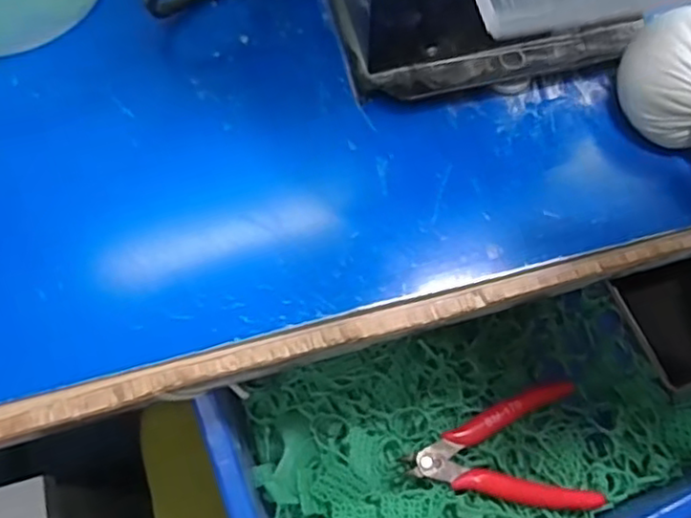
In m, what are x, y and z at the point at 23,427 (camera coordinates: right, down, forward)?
(-0.137, 0.072, 0.283)

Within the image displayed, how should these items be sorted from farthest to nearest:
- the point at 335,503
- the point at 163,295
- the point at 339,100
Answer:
the point at 335,503 → the point at 339,100 → the point at 163,295

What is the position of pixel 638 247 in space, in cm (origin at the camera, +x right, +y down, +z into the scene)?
(14.2, -0.6, 31.1)

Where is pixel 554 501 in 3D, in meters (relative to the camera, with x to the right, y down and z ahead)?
(0.127, 0.146, 0.394)

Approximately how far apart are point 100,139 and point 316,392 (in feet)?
0.634

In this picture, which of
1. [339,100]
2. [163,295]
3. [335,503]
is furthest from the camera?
[335,503]

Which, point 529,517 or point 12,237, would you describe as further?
point 529,517

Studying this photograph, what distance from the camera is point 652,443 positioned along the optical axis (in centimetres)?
40.7

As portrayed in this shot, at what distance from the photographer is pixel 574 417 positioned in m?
0.418

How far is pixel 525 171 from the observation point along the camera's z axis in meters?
0.324

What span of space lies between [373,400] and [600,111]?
0.698 ft

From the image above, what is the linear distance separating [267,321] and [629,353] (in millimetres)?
266

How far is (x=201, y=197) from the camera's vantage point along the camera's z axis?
320 millimetres

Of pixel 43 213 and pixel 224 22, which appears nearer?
pixel 43 213

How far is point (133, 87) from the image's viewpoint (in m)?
0.344

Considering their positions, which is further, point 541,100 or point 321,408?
point 321,408

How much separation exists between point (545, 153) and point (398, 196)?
79 mm

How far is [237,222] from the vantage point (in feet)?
1.030

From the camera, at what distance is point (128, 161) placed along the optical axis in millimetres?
329

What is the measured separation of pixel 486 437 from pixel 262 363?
0.179 metres

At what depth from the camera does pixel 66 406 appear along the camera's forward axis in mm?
286

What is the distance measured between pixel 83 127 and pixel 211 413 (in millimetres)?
163

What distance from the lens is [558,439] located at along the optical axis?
16.28 inches
